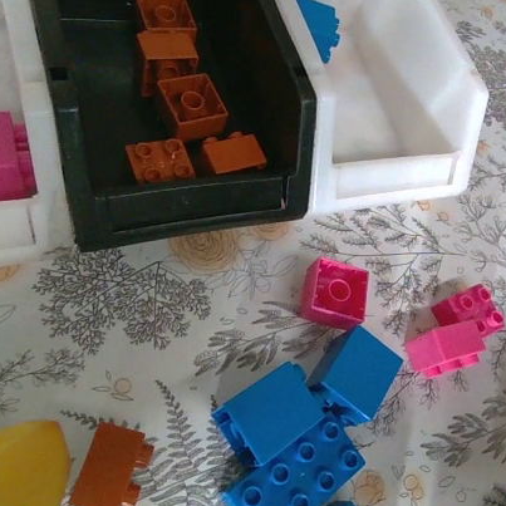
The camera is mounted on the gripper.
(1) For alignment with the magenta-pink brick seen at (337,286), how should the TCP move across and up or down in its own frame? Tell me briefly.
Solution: Go 1.8 cm to the right and 6.0 cm down.
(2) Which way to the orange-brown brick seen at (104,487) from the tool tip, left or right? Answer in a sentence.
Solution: The orange-brown brick seen at (104,487) lies to the gripper's left.
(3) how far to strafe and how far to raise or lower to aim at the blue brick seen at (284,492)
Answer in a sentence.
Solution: The horizontal and vertical correction to target the blue brick seen at (284,492) is 0.9 cm to the left and 11.9 cm down.
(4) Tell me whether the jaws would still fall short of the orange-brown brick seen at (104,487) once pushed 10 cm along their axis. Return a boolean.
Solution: False
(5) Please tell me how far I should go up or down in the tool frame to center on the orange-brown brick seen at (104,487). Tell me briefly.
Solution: Move 8.9 cm down.
